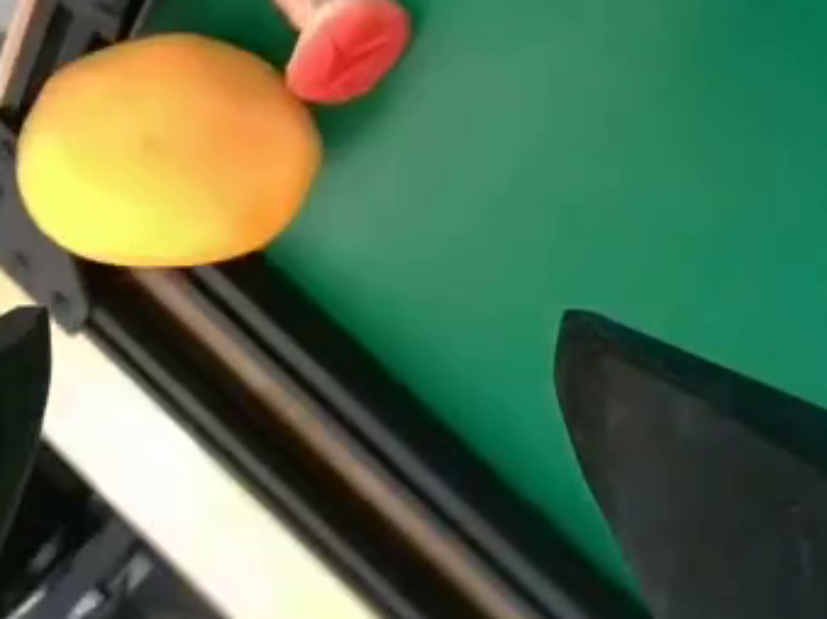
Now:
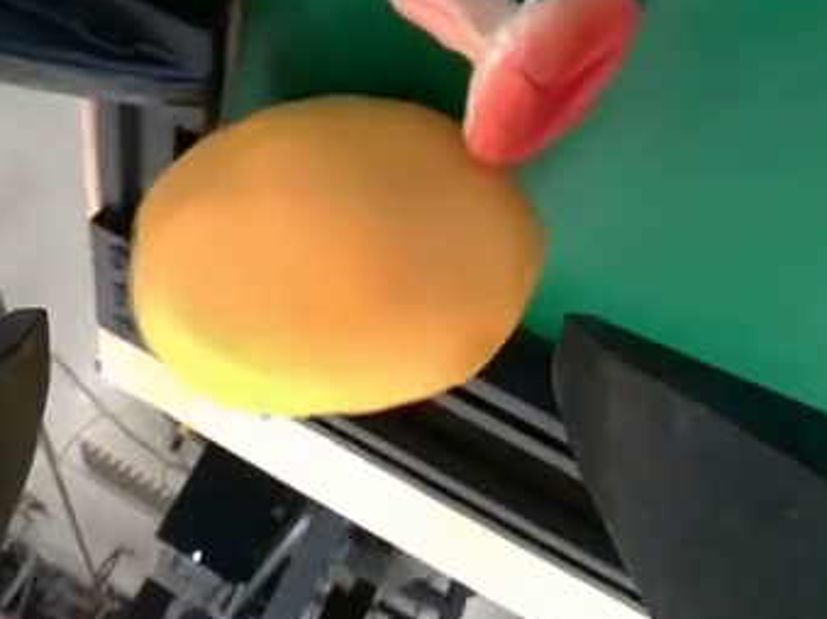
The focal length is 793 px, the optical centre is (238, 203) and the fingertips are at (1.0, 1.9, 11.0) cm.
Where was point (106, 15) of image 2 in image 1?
out of view
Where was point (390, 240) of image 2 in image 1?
[222, 122]
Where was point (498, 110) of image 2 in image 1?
[310, 59]
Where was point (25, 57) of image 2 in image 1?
out of view
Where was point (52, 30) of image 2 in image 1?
out of view
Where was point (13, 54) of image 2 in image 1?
out of view
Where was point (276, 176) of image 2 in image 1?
[161, 65]
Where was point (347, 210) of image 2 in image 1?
[201, 97]
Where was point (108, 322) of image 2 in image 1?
out of view
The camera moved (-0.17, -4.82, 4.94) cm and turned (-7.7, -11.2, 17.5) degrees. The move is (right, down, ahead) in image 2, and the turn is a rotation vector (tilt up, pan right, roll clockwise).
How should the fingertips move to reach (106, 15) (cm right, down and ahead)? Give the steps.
Match in image 1: out of view, so can't triangulate
Depth by eye ≈ 13.9 cm
Right of the camera = (x - centre x) × depth / focal length = (106 - 238) × 13.9 / 793 = -2.3 cm
Down from the camera = (y - centre y) × depth / focal length = (15 - 203) × 13.9 / 793 = -3.3 cm
From the fingertips = (right, down, depth) - fingertips = (-2.3, -3.3, 13.9) - (1.0, 1.9, 11.0) = (-3.3, -5.2, 2.9) cm
Between the fingers? no
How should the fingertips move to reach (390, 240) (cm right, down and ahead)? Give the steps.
Match in image 1: (222, 122)
Lens distortion: small
Without the rotation = (222, 122) rotated by (7.7, 11.2, -17.5) degrees = (336, -3)
Shift in y = -3 - 240 = -243 px
Pixels from centre = -3 - 203 = -206 px
Depth = (focal length × move down - pixels from centre × move ahead) / shift = (793 × (-4.82) - (-206) × 4.94) / (-243) = (-3822.26 - (-1017.64)) / (-243) = -2804.62 / (-243) = 11.5 cm
Right of the camera = (x - centre x) × depth / focal length = (390 - 238) × 11.5 / 793 = 2.2 cm
Down from the camera = (y - centre y) × depth / focal length = (240 - 203) × 11.5 / 793 = 0.5 cm
From the fingertips = (right, down, depth) - fingertips = (2.2, 0.5, 11.5) - (1.0, 1.9, 11.0) = (1.2, -1.4, 0.5) cm
Between the fingers? maybe
